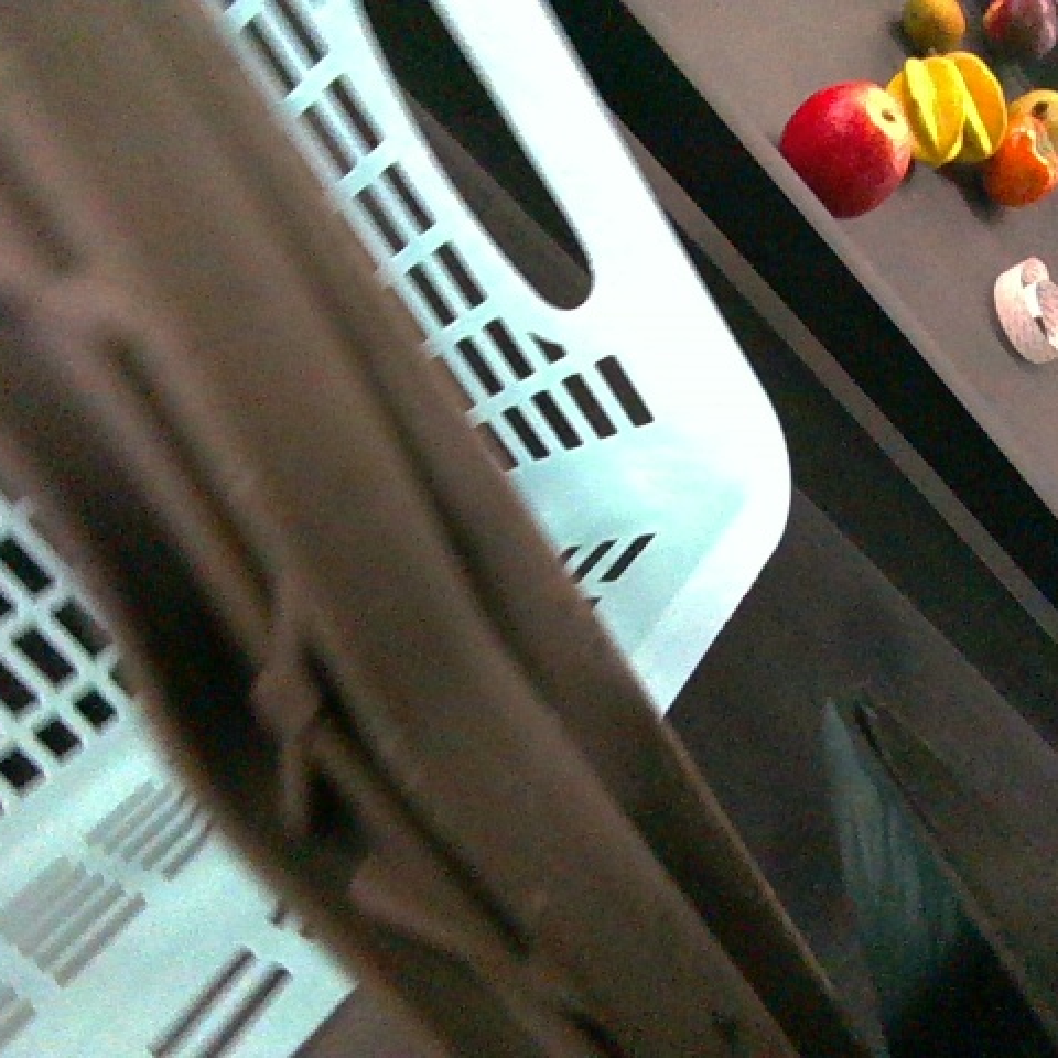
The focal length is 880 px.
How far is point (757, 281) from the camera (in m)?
0.496
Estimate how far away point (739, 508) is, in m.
0.238
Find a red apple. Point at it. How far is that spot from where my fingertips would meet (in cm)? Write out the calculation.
Where the fingertips would meet: at (725, 701), depth: about 10.2 cm
Red apple: at (845, 142), depth: about 63.6 cm
Forward = object depth - fingertip depth = 63.6 - 10.2 = 53.4 cm
Right of the fingertips: about 14.2 cm
Down from the fingertips: about -30.8 cm
Distance = sqrt(forward^2 + right^2 + down^2) = sqrt(53.4^2 + 14.2^2 + (-30.8)^2) = 63.3 cm
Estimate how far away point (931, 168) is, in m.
0.855
